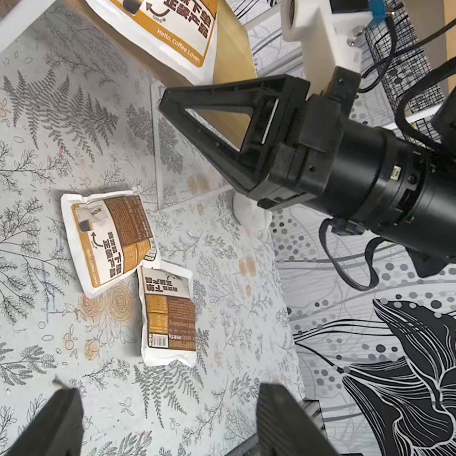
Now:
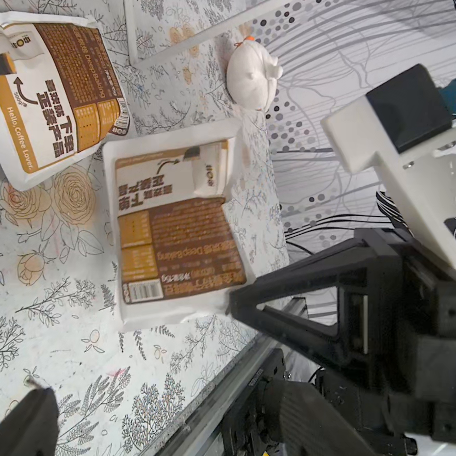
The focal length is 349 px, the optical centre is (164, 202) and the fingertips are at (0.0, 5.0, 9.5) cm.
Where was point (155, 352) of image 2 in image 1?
[170, 423]
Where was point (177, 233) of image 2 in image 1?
[179, 312]
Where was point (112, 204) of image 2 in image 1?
[143, 300]
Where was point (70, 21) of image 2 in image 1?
[123, 194]
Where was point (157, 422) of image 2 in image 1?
out of view
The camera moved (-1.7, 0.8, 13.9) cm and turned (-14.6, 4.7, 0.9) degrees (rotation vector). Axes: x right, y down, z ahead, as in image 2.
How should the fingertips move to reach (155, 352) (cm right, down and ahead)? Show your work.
Match in image 1: (170, 423)
Lens distortion: small, but non-square pixels can throw off triangulation
Estimated depth ~ 28.8 cm
Right of the camera ~ -0.8 cm
Down from the camera ~ 11.5 cm
Offset = (right, down, depth) - fingertips = (-0.8, 11.5, 28.8) - (0.0, 5.0, 9.5) = (-0.8, 6.5, 19.3) cm
Between the fingers? no
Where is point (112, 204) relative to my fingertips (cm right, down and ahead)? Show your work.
Match in image 1: (143, 300)
Lens distortion: small, but non-square pixels can throw off triangulation
Estimated depth ~ 23.7 cm
Right of the camera = (x - centre x) * depth / focal length = (112 - 164) * 23.7 / 349 = -3.5 cm
Down from the camera = (y - centre y) * depth / focal length = (204 - 202) * 23.7 / 349 = 0.1 cm
Offset = (right, down, depth) - fingertips = (-3.5, 0.1, 23.7) - (0.0, 5.0, 9.5) = (-3.5, -4.9, 14.2) cm
Between the fingers? no
